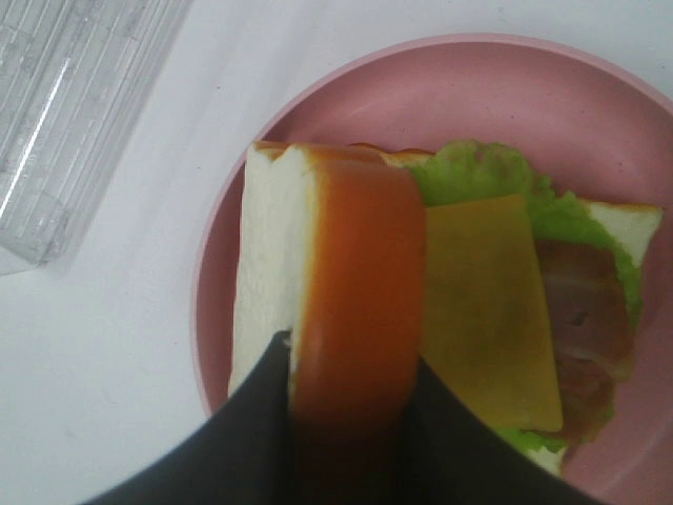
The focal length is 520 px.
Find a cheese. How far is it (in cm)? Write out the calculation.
Location: (487, 334)
Edges: (467, 203), (498, 427)
Span in the image = sqrt((498 - 467)^2 + (427 - 203)^2) = 226 px
Real span: about 7.5 cm
Depth = focal length * real span / span in the image = 520 * 7.5 / 226 = 17.3 cm
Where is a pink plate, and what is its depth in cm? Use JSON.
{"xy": [592, 126], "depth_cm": 20.1}
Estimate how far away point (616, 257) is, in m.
0.181
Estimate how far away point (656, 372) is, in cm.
19.8
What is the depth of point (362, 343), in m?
0.081
